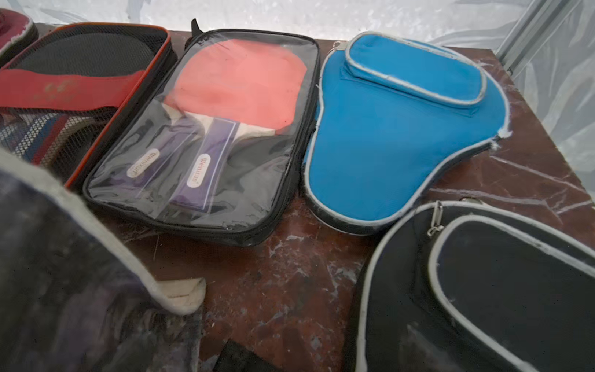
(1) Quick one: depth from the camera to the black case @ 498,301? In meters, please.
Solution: 0.151 m
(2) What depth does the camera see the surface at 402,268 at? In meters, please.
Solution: 0.169 m
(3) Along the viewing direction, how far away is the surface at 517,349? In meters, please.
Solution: 0.138 m
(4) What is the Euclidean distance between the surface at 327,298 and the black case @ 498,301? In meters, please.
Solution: 0.100 m
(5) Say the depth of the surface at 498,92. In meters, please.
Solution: 0.294 m
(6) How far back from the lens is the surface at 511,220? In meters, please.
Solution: 0.200 m
